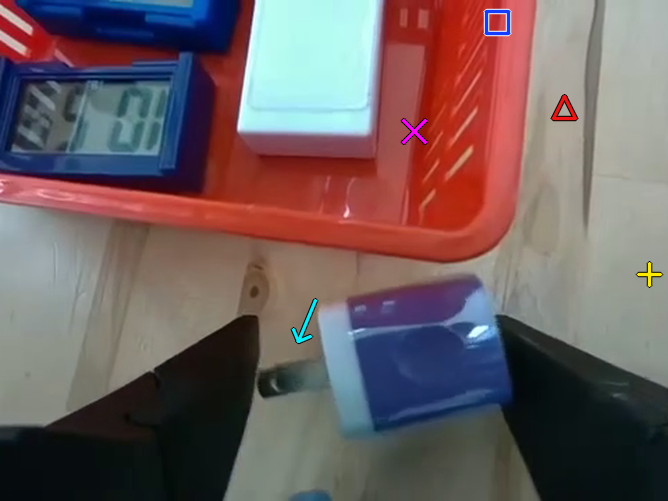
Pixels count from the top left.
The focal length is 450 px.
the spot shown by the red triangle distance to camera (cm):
12.1
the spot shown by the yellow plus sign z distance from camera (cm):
11.0
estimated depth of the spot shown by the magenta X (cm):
12.4
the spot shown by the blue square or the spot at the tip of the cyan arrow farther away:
spot at the tip of the cyan arrow
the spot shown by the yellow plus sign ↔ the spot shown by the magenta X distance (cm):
6.9
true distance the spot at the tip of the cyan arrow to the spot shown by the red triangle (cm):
9.5
